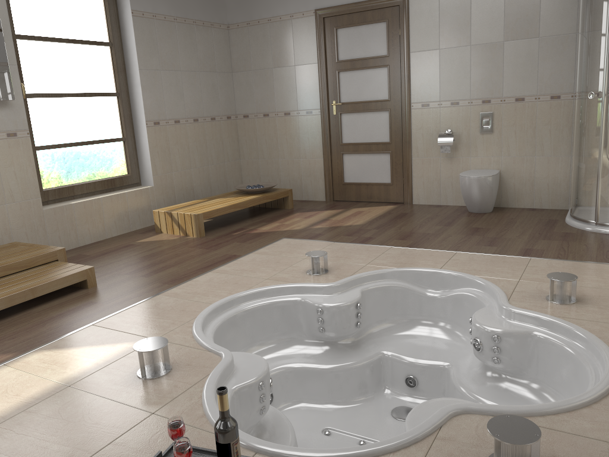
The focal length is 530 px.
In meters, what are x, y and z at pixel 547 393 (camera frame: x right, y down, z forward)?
(1.18, 0.80, 2.56)

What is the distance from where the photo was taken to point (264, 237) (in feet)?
15.3

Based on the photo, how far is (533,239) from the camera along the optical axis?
13.2 feet

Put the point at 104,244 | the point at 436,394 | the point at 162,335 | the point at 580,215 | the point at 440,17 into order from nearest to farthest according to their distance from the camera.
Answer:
the point at 162,335 < the point at 436,394 < the point at 580,215 < the point at 104,244 < the point at 440,17

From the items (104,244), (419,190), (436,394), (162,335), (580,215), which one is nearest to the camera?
(162,335)

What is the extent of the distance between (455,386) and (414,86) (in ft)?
11.4

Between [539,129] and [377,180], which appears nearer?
[539,129]

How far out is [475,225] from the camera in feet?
15.1

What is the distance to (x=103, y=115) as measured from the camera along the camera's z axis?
515 cm

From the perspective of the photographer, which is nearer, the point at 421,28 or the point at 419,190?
the point at 421,28

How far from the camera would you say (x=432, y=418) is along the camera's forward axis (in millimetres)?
1826

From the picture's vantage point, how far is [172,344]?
2599mm

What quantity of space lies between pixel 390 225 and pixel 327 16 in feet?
8.23

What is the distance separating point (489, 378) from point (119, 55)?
4.51 m

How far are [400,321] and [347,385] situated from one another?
604mm

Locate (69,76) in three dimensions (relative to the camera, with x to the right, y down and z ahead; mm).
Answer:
(-2143, -1388, 4818)

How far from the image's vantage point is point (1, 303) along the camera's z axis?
3.05 m

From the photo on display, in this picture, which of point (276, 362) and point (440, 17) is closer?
point (276, 362)

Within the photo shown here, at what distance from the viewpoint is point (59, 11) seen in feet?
15.4

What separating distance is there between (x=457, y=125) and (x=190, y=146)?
290 cm

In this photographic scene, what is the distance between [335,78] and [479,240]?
269 cm

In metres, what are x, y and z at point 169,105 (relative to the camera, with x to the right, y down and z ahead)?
(-1.44, -1.32, 5.65)

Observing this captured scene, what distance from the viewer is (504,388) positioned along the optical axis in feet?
8.87
